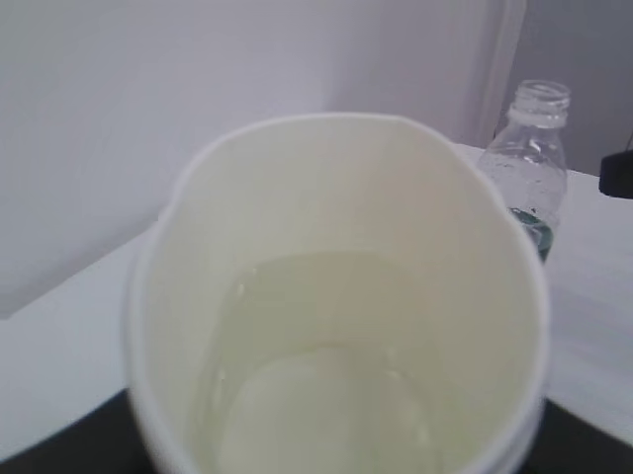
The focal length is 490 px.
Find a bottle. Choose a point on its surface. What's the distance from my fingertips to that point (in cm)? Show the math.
Where the fingertips would meet: pixel (325, 348), depth ≈ 12.0 cm
Bottle: pixel (524, 158), depth ≈ 28.2 cm
Ahead = object depth - fingertip depth = 28.2 - 12.0 = 16.2 cm
Right of the fingertips ≈ 11.8 cm
Down from the fingertips ≈ -6.8 cm
Straight-line distance = sqrt(ahead^2 + right^2 + down^2) = sqrt(16.2^2 + 11.8^2 + (-6.8)^2) = 21.2 cm
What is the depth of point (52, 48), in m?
0.32
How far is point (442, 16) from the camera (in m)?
0.93
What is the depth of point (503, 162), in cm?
28.6
